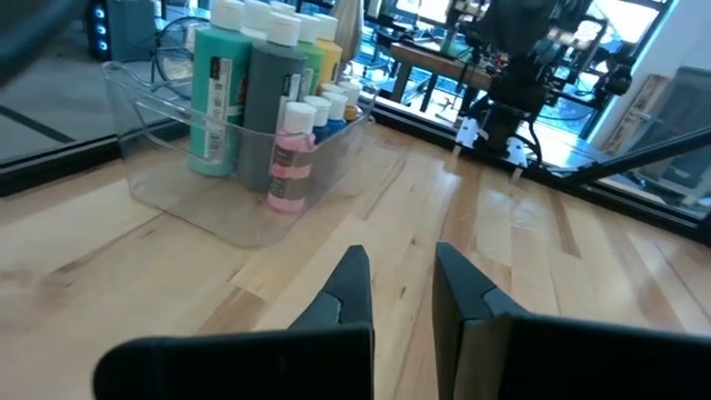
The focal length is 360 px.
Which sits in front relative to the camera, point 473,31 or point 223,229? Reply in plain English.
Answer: Point 223,229 is closer to the camera.
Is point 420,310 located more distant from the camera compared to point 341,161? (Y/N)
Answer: N
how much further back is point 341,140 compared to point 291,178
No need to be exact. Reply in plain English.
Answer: Approximately 70 mm.
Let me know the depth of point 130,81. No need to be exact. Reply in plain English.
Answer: It's 271 mm away.
